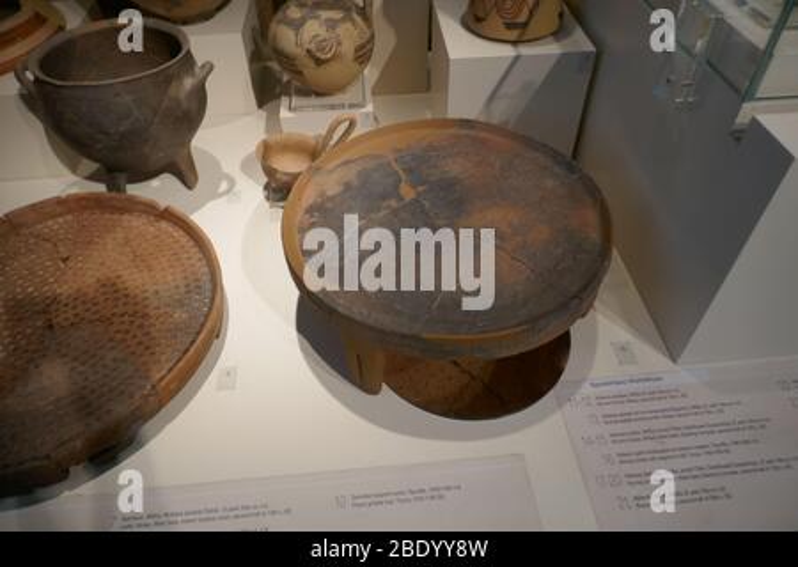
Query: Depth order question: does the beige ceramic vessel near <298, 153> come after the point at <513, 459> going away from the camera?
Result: Yes.
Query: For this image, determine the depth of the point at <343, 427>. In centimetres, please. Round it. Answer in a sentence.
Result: Along the camera's viewing axis, the point at <343, 427> is 90 cm out.
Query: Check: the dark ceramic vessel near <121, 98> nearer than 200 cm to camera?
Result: Yes.
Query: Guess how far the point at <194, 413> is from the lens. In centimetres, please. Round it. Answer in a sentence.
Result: Along the camera's viewing axis, the point at <194, 413> is 92 cm out.
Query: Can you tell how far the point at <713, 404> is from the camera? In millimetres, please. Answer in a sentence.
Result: Along the camera's viewing axis, the point at <713, 404> is 914 mm out.
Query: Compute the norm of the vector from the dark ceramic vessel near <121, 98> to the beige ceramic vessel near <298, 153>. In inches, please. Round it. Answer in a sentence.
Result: Between the dark ceramic vessel near <121, 98> and the beige ceramic vessel near <298, 153>, the distance is 10 in.
